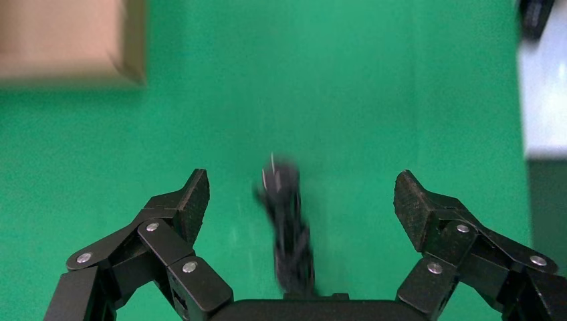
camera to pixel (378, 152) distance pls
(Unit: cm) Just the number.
29.2
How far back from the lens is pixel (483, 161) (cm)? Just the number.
28.4
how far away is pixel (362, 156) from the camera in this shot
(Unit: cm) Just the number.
29.4
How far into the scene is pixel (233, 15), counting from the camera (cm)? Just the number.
30.1
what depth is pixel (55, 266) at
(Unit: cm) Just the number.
31.1
